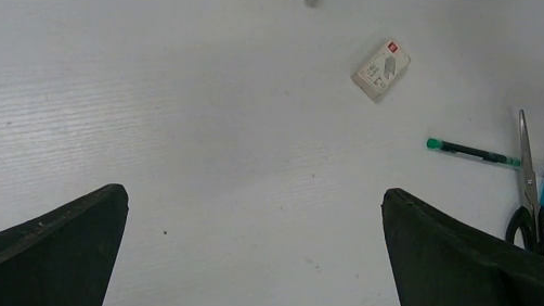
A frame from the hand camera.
1. Locate a green pen and estimate the distance from the camera (metres). Answer "not visible" if you can't see it.
(473,152), 0.40m
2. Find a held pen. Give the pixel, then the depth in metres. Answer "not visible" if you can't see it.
not visible
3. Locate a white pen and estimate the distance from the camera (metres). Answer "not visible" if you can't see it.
not visible
